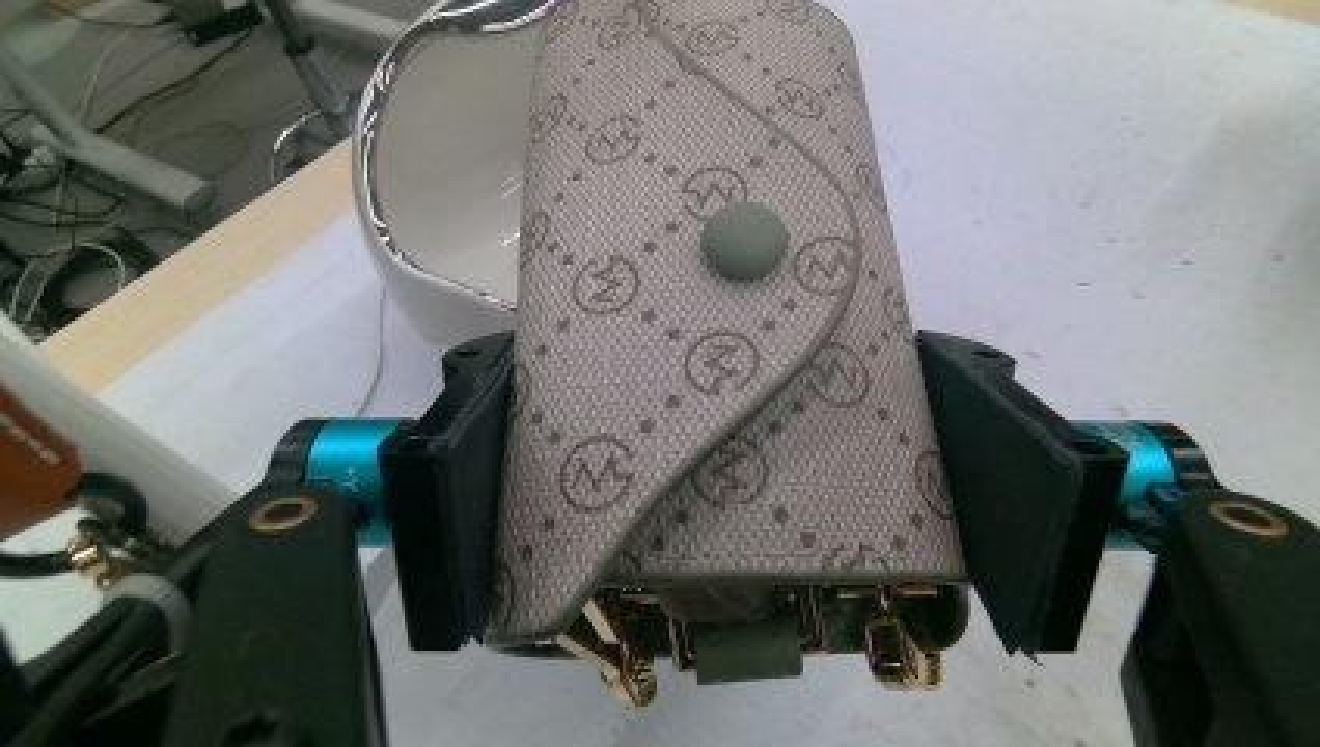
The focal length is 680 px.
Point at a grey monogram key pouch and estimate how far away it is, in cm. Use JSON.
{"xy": [720, 459], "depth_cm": 6.7}
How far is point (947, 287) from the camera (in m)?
0.261
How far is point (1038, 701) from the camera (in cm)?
18.0
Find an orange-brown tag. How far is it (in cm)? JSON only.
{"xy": [38, 459], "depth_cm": 12.0}
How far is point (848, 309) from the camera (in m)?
0.076
